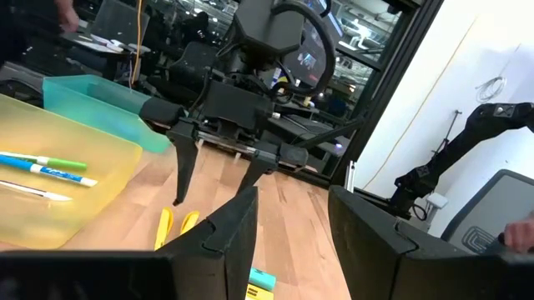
(1) A guess about which side of the blue marker seen at (22, 165) the yellow marker seen at (165, 219) is on turned out correct. Which side was guessed, left or right?
A: left
B: right
Solution: B: right
(2) Treating the picture as a map oriented with north at the top, which is further south: the yellow marker seen at (165, 219) or the blue marker seen at (22, 165)?
A: the blue marker
B: the yellow marker
Solution: B: the yellow marker
(3) To slide the bright green marker seen at (54, 162) away from the centre of the photo, which side of it should I push, right or left?
A: right
B: left
Solution: A: right
(4) If the yellow marker seen at (165, 219) were spun around to face directly away from the bright green marker seen at (54, 162), which side of the picture would it be facing, right or left?
A: right
B: left
Solution: A: right
